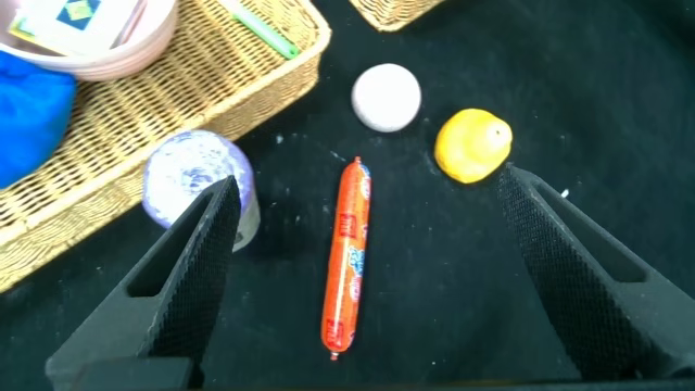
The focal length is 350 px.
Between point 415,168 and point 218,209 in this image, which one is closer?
point 218,209

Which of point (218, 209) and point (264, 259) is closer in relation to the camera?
point (218, 209)

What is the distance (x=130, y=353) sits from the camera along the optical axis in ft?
0.207

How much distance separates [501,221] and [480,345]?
0.128 m

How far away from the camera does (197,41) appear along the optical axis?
34.5cm

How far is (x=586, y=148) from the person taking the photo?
42.2cm

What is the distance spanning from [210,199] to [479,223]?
1.040ft

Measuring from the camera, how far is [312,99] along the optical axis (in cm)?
36.2

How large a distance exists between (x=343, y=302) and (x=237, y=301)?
90mm

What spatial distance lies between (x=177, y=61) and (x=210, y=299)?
1.013 ft

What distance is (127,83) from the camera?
1.045 feet

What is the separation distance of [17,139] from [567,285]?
32.9cm

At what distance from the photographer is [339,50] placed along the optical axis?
15.17 inches

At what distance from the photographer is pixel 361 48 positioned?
1.287 ft

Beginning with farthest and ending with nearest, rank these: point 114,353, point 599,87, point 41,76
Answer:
point 599,87 → point 41,76 → point 114,353

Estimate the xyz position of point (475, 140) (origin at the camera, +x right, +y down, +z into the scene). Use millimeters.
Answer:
(122, -49, 319)

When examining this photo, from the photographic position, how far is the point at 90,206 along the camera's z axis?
0.836 ft

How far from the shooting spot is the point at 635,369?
0.222ft

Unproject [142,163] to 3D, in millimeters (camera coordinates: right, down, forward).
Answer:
(-141, -22, 248)

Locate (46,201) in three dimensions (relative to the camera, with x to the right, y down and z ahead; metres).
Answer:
(-0.236, 0.006, 0.278)

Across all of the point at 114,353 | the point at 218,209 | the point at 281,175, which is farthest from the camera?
the point at 281,175

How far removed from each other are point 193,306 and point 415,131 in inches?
12.91

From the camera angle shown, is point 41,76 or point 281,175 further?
point 281,175
